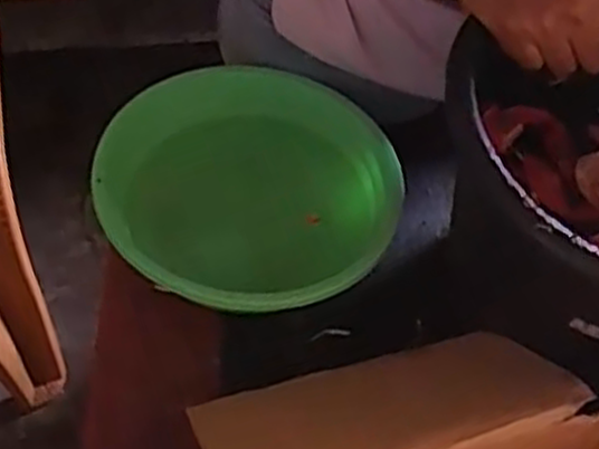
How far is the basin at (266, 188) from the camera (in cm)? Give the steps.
Edge pixels: (89, 185), (405, 185)
Actual size ≈ 25.7 cm
Apparent size = 405 - 89 = 316 px
Focal length ≈ 850 px
Distance = focal length × actual size / apparent size = 850 × 25.7 / 316 = 69.1 cm
